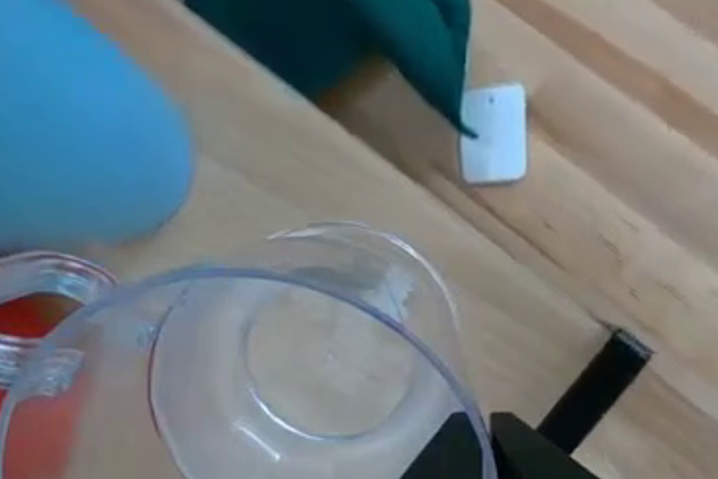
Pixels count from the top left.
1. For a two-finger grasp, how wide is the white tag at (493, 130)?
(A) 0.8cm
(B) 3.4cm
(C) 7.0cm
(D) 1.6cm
(B)
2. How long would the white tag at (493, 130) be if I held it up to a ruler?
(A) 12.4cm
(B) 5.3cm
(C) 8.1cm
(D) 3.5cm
(B)
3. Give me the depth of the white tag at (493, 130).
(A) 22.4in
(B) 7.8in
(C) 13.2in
(C)
